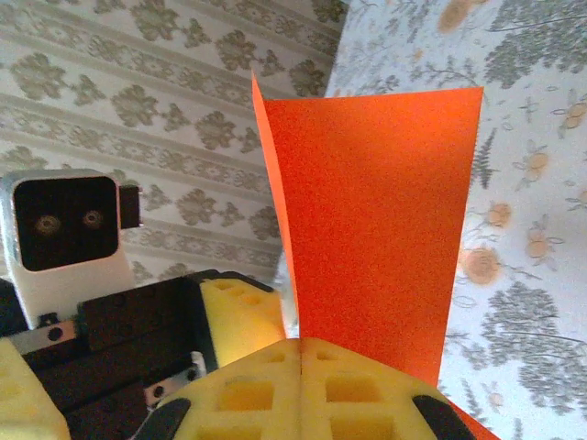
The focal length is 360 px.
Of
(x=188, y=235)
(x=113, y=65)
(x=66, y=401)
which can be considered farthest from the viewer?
(x=188, y=235)

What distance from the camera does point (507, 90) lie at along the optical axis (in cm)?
27.7

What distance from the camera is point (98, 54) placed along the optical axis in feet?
1.815

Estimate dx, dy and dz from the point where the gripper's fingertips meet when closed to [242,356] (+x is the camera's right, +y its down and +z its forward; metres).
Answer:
(-0.026, 0.028, 0.073)

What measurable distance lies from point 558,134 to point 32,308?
31.6 centimetres

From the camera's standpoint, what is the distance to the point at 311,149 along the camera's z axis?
0.109 metres

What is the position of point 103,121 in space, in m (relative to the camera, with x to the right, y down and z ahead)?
(-0.311, -0.159, 0.573)

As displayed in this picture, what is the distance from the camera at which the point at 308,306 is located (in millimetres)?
110

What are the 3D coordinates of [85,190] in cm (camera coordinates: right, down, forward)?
(-9.5, -1.3, 16.1)

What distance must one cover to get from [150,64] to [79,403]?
1.832ft

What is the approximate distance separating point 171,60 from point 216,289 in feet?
1.752

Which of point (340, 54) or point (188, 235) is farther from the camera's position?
point (188, 235)

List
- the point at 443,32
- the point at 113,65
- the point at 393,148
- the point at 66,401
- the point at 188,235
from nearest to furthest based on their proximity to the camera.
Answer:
1. the point at 393,148
2. the point at 66,401
3. the point at 443,32
4. the point at 113,65
5. the point at 188,235

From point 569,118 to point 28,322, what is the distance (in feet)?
1.071

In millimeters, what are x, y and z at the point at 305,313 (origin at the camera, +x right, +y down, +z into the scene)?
(3, 29, 111)

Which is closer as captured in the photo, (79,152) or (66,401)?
(66,401)

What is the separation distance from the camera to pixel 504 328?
0.786 feet

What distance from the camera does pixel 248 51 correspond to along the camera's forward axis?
2.051 feet

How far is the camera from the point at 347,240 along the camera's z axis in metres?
0.109

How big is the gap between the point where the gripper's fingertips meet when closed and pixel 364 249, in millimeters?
37

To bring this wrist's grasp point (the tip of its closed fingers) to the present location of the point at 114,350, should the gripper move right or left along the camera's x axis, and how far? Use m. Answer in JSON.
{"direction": "left", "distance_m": 0.088}

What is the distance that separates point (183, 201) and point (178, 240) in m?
0.073

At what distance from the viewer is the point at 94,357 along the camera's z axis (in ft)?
0.532

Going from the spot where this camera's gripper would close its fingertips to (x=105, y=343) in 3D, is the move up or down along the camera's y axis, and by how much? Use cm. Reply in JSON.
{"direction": "down", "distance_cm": 2.2}

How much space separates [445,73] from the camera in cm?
34.7

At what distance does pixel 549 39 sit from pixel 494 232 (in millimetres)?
143

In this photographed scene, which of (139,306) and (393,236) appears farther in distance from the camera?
(139,306)
